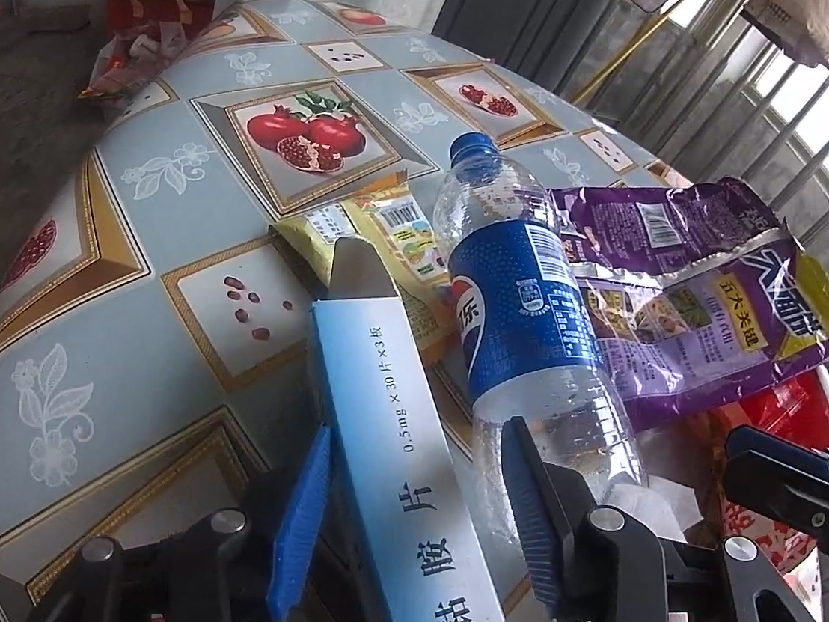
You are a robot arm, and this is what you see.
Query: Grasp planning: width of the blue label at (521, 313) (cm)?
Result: 5.5 centimetres
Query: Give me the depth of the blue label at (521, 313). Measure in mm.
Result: 184 millimetres
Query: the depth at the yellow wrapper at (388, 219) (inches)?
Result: 9.8 inches
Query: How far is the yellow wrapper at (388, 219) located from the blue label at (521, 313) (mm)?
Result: 103 millimetres
